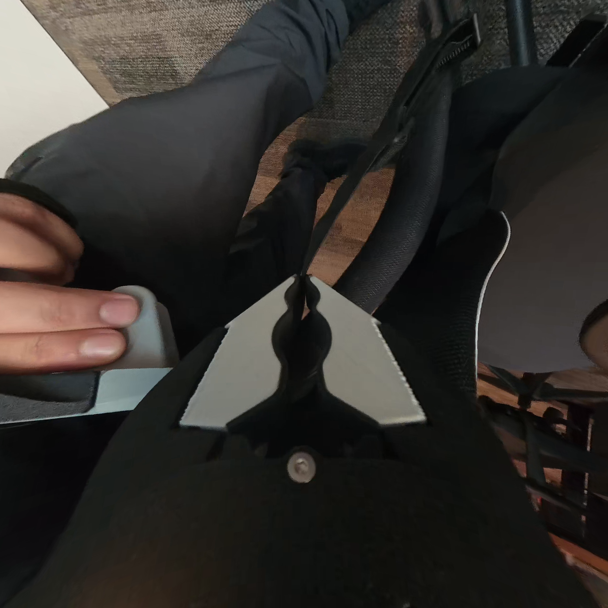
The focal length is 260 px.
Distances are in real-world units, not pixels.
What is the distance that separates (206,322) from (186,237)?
0.117 m

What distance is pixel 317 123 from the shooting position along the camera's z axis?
0.794 meters

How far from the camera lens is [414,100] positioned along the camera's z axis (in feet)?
0.681

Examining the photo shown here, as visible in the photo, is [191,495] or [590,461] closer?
[191,495]

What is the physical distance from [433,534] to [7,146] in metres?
1.581

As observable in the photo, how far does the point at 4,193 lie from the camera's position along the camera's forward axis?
0.388 ft

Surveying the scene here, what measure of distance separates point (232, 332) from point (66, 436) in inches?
10.29

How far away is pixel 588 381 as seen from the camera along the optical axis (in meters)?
1.286

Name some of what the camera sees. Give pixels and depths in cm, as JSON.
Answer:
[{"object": "zipper tape", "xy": [457, 42], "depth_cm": 17.5}, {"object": "padded shoulder strap", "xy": [388, 250], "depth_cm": 16.4}, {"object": "thin black strap", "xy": [332, 217], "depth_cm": 18.7}]

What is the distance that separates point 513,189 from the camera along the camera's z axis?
0.258m

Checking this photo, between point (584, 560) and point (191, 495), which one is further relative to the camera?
point (584, 560)

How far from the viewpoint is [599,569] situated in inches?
31.29

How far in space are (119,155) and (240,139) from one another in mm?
155

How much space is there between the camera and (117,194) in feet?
0.792

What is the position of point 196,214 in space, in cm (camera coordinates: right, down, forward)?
(-12.7, -10.6, 30.2)

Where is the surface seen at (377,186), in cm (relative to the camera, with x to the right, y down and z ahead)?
(25.5, -41.0, 88.6)

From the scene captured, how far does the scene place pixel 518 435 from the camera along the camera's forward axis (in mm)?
1039
